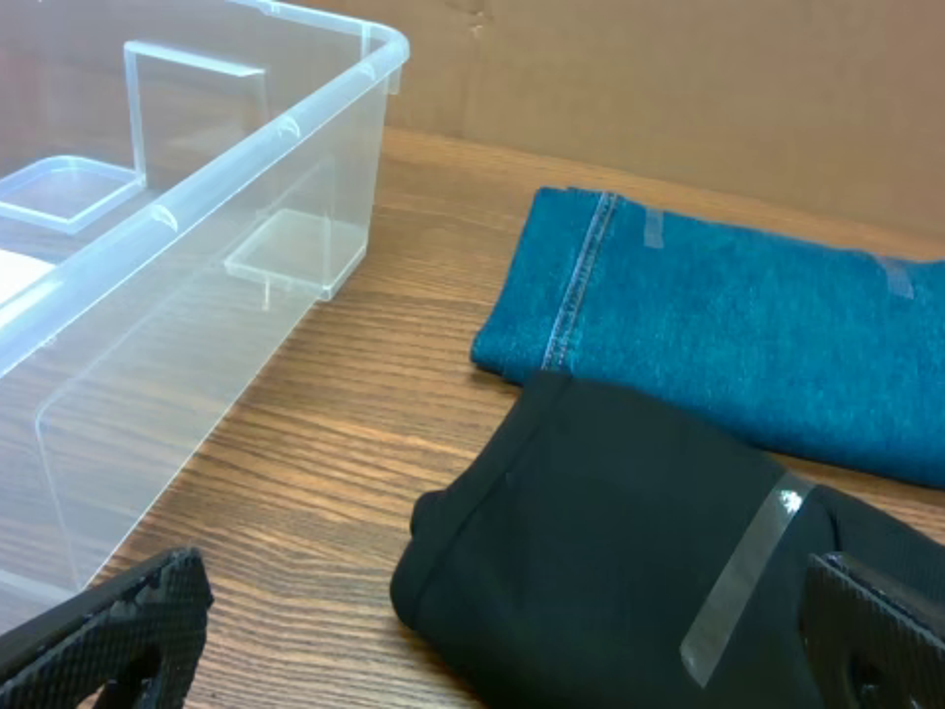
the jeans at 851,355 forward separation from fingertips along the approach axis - 23.2 centimeters
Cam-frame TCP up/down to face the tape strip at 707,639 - down
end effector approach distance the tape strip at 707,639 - 8.2 centimeters
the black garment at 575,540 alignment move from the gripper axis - right by 2.6 centimeters, down by 8.9 centimeters
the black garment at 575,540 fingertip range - 14.6 centimeters
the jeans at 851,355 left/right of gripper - right
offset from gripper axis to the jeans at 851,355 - right by 18.2 centimeters, down by 6.9 centimeters
